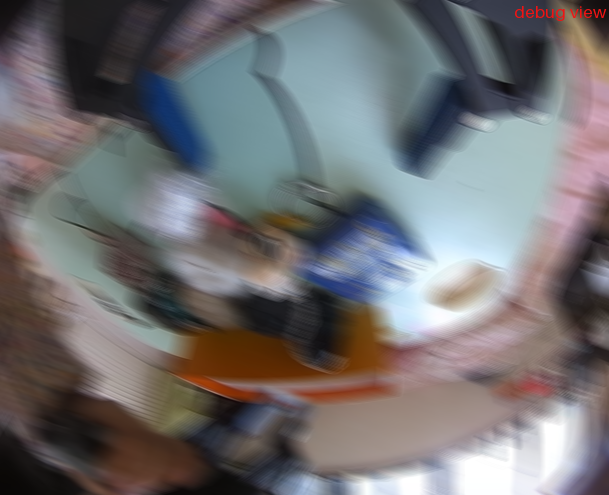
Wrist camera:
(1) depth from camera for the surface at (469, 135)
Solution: approximately 96 mm
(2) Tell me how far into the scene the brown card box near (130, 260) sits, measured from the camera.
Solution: approximately 141 mm
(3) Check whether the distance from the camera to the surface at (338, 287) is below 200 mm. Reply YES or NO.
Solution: YES
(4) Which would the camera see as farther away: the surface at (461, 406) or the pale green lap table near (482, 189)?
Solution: the surface at (461, 406)
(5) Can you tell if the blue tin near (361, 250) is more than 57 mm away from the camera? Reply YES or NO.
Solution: YES
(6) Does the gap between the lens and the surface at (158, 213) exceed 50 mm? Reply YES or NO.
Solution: YES
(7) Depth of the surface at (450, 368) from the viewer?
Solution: approximately 664 mm
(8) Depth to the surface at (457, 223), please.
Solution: approximately 140 mm
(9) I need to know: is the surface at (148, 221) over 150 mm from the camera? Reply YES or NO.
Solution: NO
